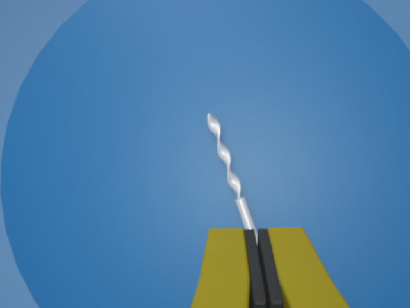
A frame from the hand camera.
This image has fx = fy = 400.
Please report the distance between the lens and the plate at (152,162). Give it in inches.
Close to 5.2 inches.

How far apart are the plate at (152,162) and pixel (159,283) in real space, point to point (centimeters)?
roughly 4.0 centimeters

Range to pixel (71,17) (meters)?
It's about 0.140 meters away.

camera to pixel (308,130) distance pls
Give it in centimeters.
I'd estimate 12.7 centimeters.

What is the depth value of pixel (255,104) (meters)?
Depth: 0.130 meters.

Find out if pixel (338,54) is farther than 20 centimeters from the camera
No

